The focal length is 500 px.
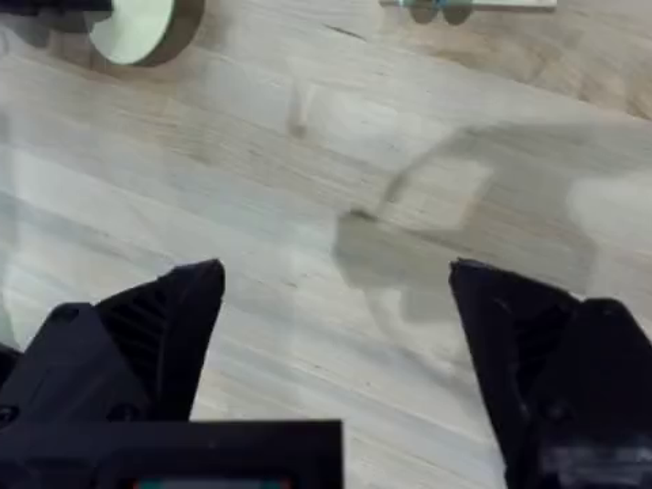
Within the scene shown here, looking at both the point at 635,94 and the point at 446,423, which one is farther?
the point at 446,423

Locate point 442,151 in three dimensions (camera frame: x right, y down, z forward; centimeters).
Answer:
(9.1, -7.3, 38.6)

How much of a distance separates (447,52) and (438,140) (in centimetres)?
6.6

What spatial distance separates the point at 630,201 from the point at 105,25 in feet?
1.442

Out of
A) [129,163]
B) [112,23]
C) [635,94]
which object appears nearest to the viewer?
[635,94]

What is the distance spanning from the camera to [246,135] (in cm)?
41.9

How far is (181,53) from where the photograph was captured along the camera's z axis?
0.421 metres

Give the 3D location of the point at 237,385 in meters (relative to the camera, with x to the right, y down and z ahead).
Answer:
(-0.081, 0.129, 0.458)

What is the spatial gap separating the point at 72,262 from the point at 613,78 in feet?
1.590

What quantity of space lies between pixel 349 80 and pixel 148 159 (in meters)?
0.191

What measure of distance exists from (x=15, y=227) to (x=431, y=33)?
0.421 meters

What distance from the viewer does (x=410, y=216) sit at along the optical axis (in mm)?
399

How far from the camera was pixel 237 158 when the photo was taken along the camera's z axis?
0.424 metres

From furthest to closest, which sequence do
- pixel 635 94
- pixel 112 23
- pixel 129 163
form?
pixel 129 163, pixel 112 23, pixel 635 94

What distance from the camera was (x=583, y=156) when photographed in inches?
14.34

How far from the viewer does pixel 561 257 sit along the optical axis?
37.9 cm

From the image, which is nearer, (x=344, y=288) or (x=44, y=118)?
(x=344, y=288)

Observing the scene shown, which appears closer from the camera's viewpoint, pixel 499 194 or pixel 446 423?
pixel 499 194

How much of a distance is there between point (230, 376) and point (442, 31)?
0.344 meters

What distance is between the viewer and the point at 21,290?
0.495 metres

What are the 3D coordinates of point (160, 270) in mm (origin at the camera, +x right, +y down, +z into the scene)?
(-151, 24, 457)

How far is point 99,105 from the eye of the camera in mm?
444

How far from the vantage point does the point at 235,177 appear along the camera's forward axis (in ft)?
1.399
